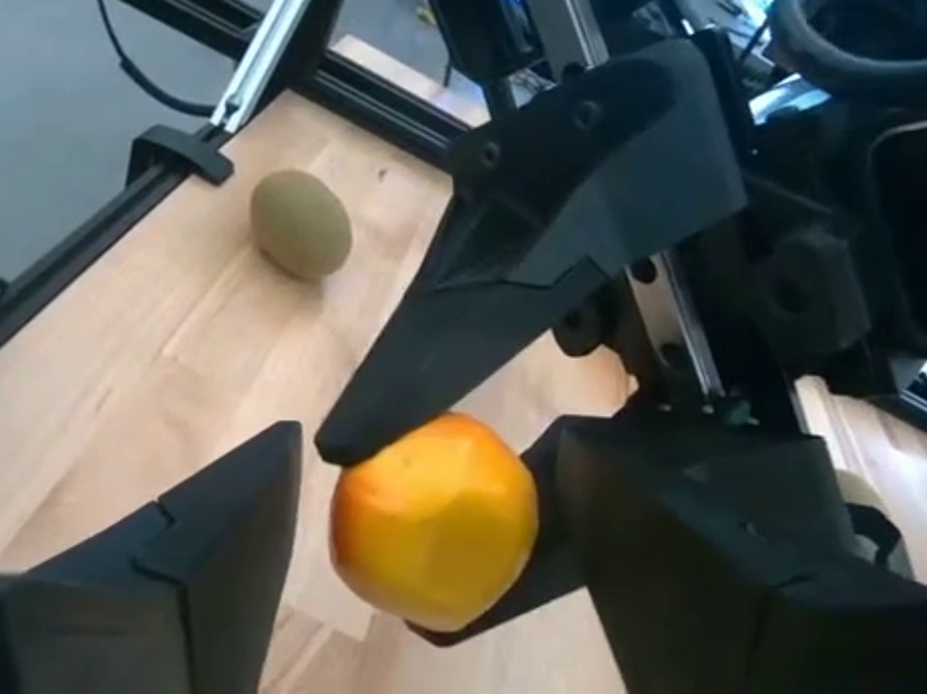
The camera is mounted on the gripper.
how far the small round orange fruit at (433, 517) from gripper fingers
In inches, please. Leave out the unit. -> 1.0
